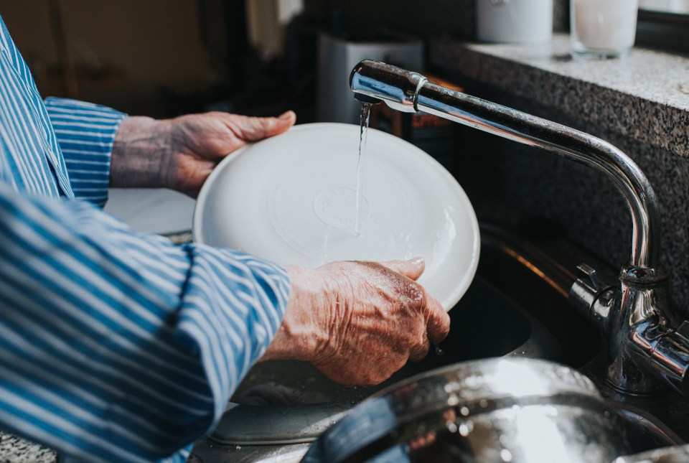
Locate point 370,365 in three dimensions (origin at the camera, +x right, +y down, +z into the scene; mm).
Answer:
(29, 148, 642)

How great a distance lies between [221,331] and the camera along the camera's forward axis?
0.43 metres

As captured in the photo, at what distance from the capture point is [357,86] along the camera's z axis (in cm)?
64

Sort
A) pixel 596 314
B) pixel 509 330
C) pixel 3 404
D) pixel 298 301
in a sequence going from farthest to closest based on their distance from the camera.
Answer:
pixel 509 330, pixel 596 314, pixel 298 301, pixel 3 404

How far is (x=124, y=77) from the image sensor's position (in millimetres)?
4141

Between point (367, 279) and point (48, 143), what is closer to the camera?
point (367, 279)

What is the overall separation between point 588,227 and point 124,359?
82 cm

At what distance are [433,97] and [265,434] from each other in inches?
14.9

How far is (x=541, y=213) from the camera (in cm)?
113

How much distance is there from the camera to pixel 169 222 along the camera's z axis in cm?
112

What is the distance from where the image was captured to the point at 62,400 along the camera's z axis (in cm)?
40

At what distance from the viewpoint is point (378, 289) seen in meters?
0.61

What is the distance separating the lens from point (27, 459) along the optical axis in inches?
22.5

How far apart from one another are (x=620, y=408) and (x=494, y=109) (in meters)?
0.33

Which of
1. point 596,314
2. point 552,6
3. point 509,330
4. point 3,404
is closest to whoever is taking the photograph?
point 3,404

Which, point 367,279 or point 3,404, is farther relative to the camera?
point 367,279

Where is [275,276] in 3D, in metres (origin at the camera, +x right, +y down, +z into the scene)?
(-0.06, 0.04, 0.51)

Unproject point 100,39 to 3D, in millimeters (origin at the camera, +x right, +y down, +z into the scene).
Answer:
(-1702, -1338, 4055)

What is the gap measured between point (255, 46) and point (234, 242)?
2835 millimetres

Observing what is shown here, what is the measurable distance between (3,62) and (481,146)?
95 cm

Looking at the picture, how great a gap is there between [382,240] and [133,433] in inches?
14.3

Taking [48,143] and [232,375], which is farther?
[48,143]

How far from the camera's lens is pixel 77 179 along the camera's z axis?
0.95 meters
